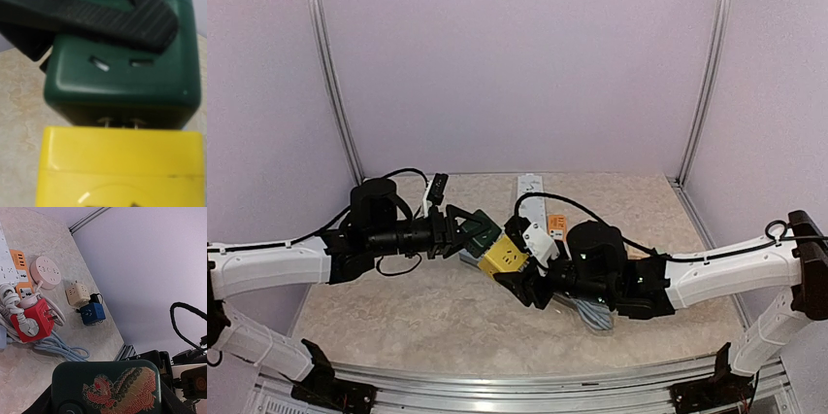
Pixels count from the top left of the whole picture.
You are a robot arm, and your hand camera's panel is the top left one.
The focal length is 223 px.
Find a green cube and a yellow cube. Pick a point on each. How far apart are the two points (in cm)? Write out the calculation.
Green cube: pixel (123, 84), depth ≈ 7.0 cm
Yellow cube: pixel (123, 163), depth ≈ 7.0 cm
Difference across the image ≈ 2.5 cm
Depth difference = 7.0 - 7.0 = 0.0 cm
Total distance = √(difference across the image² + depth difference²) = √(2.5² + 0.0²) = 2.5 cm
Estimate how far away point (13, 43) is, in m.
0.12
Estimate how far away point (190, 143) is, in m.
0.07
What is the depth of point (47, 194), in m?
0.07
